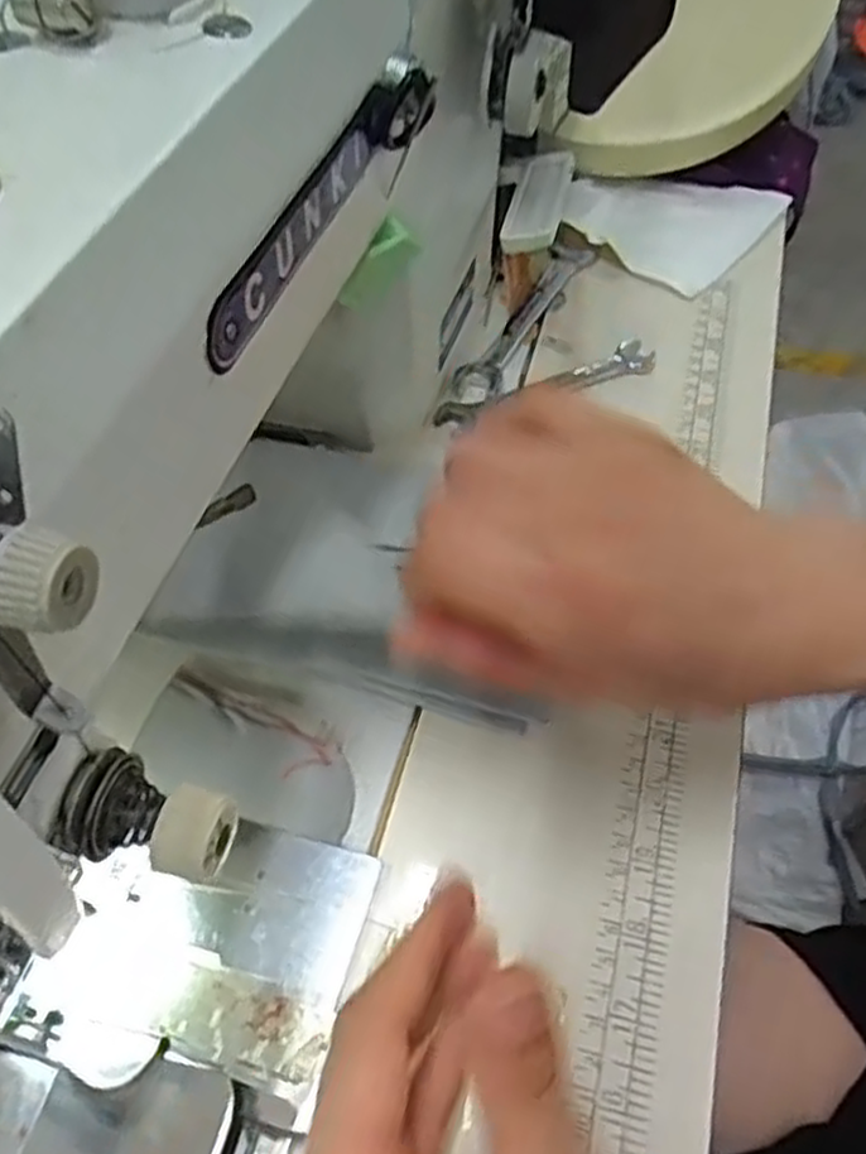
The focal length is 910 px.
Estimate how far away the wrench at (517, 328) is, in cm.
47.8
